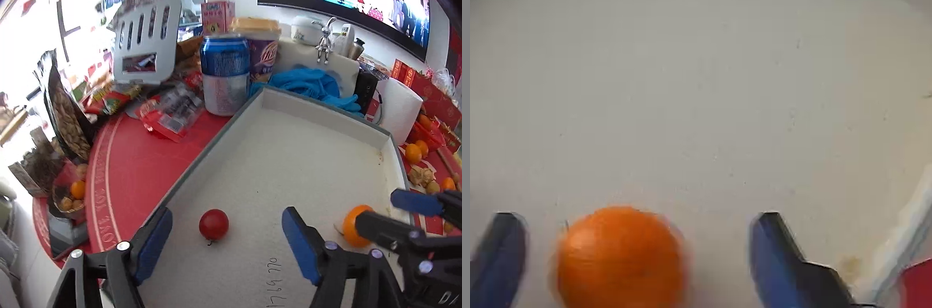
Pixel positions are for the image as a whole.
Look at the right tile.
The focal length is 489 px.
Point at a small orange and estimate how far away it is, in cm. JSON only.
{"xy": [621, 273], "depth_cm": 11.0}
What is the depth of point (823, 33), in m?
0.173
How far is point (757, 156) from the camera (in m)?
0.152
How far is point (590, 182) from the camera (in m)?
0.157
